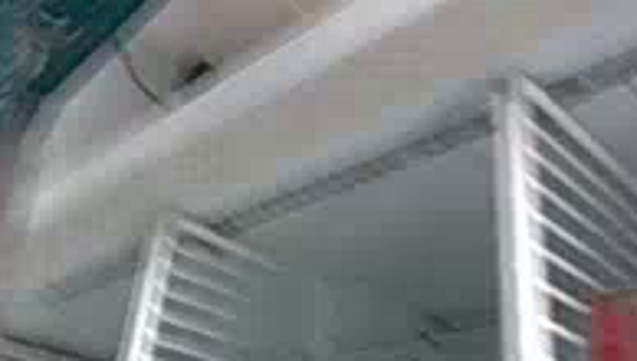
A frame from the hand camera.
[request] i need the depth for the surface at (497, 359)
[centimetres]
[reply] I'd estimate 64.9 cm.
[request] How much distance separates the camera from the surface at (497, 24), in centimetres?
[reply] It's roughly 34.4 cm from the lens.
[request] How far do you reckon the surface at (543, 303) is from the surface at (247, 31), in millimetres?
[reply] Close to 1126 mm.
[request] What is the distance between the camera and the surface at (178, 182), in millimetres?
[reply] Roughly 515 mm from the viewpoint.
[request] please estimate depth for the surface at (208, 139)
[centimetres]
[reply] I'd say 46.9 cm.
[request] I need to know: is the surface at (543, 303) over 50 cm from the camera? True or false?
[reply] false
